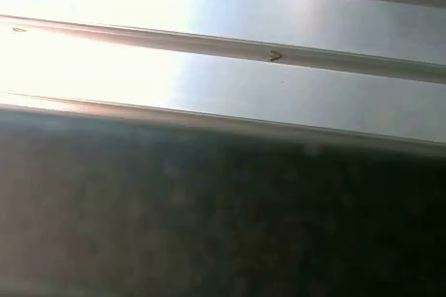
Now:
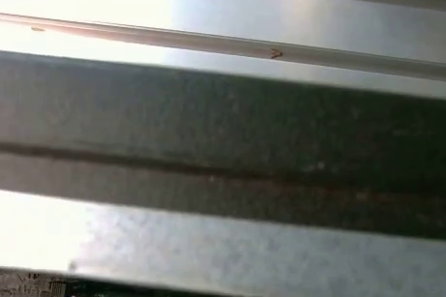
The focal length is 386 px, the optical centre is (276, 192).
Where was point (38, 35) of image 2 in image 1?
[20, 36]
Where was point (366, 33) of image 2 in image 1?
[371, 34]
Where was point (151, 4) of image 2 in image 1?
[141, 2]
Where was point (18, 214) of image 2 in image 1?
out of view
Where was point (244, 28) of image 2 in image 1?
[240, 28]
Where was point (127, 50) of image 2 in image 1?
[115, 52]
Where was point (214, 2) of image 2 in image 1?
[208, 0]
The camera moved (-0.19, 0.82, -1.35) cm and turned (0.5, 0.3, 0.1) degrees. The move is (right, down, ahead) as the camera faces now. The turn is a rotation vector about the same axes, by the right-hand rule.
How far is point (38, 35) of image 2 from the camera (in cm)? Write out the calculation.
In image 1: (20, 36)
Lens distortion: small
With the camera's turn undone = (20, 36) rotated by (-0.5, -0.3, -0.1) degrees = (18, 40)
Disparity in x = 18 - 38 = -20 px
Pixels from centre = 18 - 276 = -258 px
Depth = (focal length * move right - pixels from centre * move ahead) / disparity = (386 * (-0.19) - (-258) * (-1.35)) / (-20) = (-73.34 - 348.3) / (-20) = -421.64 / (-20) = 21.1 cm
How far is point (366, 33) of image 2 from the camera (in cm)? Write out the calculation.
In image 1: (371, 34)
Lens distortion: small
With the camera's turn undone = (371, 34) rotated by (-0.5, -0.3, -0.1) degrees = (368, 38)
Disparity in y = 38 - 33 = 5 px, too small to triangulate
Estimated depth ≈ 21.0 cm
